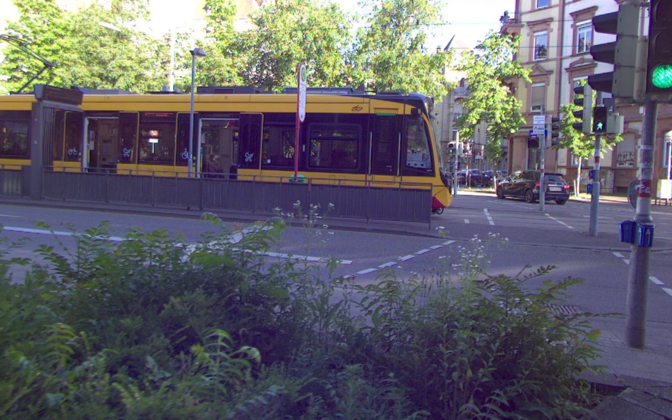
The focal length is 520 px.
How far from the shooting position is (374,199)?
1201 cm

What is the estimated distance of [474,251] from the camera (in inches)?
364

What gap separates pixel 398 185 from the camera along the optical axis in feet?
38.9

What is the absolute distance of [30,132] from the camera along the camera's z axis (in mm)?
13930

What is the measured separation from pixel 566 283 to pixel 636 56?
133 inches

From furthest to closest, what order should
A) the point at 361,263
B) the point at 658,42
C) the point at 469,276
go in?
the point at 361,263, the point at 469,276, the point at 658,42

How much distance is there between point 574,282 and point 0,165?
14842mm

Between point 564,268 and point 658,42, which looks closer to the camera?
point 658,42

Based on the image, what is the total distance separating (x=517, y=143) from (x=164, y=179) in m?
32.2

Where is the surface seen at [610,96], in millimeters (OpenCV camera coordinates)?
(2508, -1004, 4888)

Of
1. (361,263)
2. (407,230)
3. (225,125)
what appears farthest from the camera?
(225,125)

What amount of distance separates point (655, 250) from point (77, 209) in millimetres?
12401

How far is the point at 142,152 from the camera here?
1790cm

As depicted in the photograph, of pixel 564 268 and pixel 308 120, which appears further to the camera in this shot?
pixel 308 120

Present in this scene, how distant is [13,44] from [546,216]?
35.4 m

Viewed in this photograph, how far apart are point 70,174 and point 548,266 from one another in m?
12.1

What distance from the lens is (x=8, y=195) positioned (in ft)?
45.1

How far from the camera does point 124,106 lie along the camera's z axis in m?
15.6

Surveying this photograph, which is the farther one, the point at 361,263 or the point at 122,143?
the point at 122,143

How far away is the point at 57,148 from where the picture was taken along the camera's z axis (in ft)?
53.9

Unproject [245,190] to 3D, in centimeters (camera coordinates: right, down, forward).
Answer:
(-225, -46, 1270)

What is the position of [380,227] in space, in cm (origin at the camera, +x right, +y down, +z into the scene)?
(96, 36, 1146)

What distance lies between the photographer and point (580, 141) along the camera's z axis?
31.7 m
